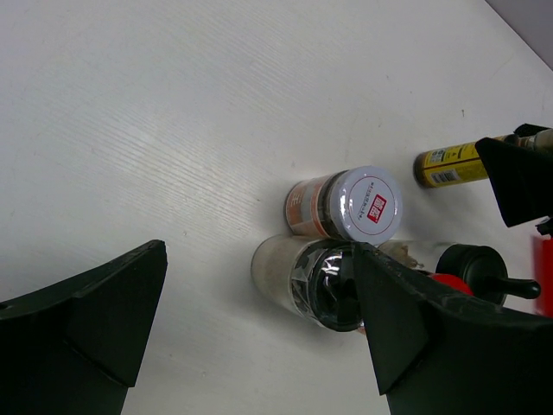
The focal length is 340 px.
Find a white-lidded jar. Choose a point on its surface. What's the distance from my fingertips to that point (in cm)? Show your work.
Where the fingertips would meet: pixel (257, 249), depth ≈ 14.9 cm
White-lidded jar: pixel (356, 203), depth ≈ 24.9 cm
Forward = object depth - fingertip depth = 24.9 - 14.9 = 10.0 cm
Right of the fingertips ≈ 6.9 cm
Down from the fingertips ≈ -2.2 cm
Straight-line distance = √(forward² + right² + down²) = √(10.0² + 6.9² + (-2.2)²) = 12.3 cm
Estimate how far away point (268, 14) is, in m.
0.334
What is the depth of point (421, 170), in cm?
38.9
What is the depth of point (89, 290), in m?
0.088
